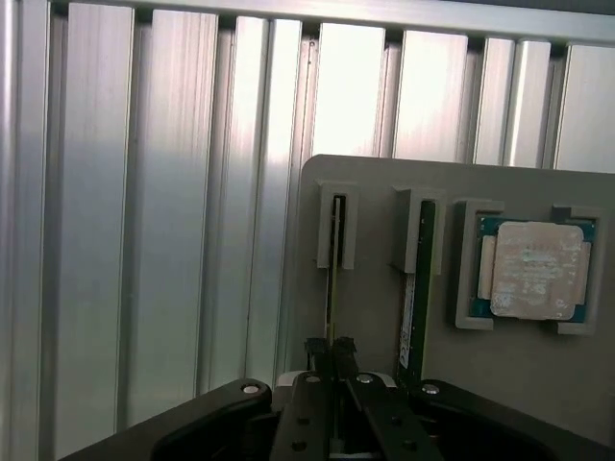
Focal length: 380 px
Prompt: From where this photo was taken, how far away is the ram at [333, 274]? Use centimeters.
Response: around 16.0 centimeters

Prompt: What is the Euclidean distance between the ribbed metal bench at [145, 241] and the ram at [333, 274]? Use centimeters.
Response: around 9.5 centimeters

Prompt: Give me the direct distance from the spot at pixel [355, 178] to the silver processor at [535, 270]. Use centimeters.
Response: around 9.0 centimeters

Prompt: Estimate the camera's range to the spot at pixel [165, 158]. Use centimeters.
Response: around 18.3 centimeters

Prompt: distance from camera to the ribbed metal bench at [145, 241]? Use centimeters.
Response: around 18.5 centimeters

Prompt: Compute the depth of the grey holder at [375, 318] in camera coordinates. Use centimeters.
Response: around 17.9 centimeters

